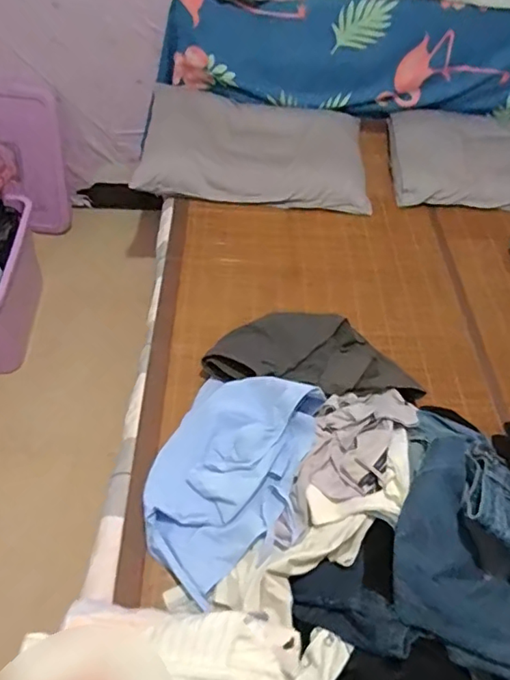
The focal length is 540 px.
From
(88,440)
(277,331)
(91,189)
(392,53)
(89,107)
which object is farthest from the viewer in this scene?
(91,189)

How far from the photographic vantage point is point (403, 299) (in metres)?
1.42

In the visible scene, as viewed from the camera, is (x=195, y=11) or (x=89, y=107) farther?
(x=89, y=107)

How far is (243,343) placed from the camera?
45.26 inches

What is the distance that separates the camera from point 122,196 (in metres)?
2.19

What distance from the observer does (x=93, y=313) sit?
1675 millimetres

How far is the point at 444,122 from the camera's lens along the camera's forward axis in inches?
70.01

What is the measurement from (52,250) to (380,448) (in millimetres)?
1460

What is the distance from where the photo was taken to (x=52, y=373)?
162.2 cm

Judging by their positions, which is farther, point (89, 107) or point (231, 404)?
point (89, 107)

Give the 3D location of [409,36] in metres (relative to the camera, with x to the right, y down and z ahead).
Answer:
(0.477, -0.934, 1.669)

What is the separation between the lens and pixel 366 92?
176.4 centimetres

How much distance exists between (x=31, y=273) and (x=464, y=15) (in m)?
1.58

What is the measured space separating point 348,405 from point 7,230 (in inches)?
49.00

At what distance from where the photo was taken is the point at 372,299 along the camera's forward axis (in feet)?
4.61

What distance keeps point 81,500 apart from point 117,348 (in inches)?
17.48

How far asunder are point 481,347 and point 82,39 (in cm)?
157.5

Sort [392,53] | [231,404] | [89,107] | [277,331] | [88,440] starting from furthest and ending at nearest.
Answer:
1. [89,107]
2. [392,53]
3. [88,440]
4. [277,331]
5. [231,404]

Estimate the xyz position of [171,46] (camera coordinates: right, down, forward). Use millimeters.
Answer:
(-256, -904, 1672)

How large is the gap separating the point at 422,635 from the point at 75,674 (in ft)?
1.56

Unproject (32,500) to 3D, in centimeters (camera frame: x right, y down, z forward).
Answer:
(-59.3, 42.7, 144.4)

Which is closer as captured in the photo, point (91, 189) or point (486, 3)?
point (486, 3)

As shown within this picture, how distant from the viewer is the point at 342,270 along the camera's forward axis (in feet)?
4.86
